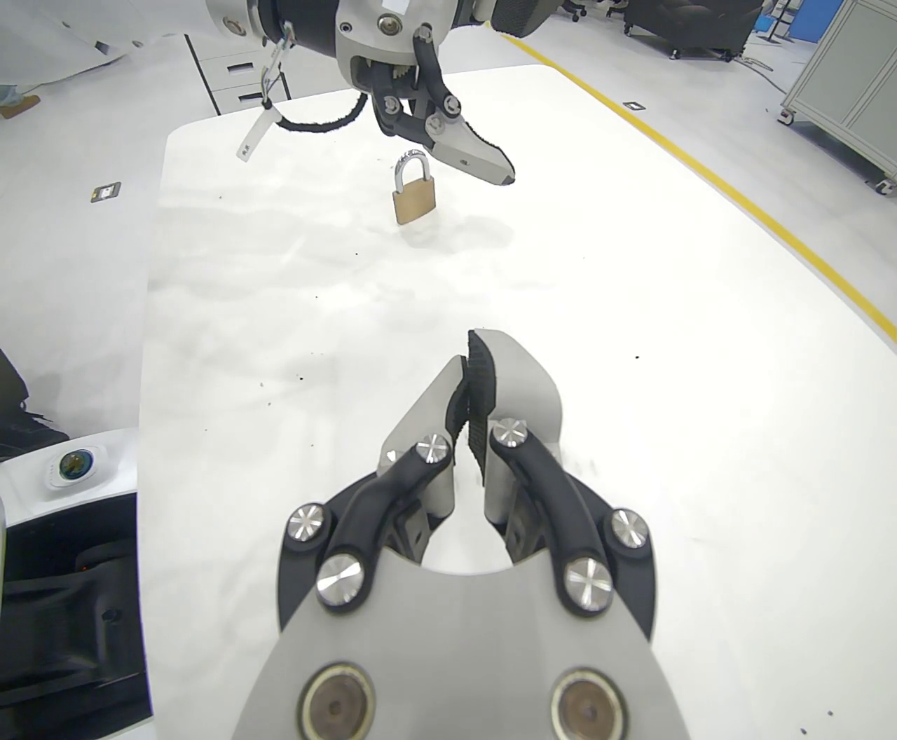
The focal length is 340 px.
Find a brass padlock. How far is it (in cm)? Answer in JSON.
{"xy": [415, 199], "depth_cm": 32.7}
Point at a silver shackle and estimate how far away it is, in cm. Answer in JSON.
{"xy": [409, 155], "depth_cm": 29.2}
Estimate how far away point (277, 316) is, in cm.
27.7
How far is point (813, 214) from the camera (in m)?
1.667
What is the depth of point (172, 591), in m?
0.169
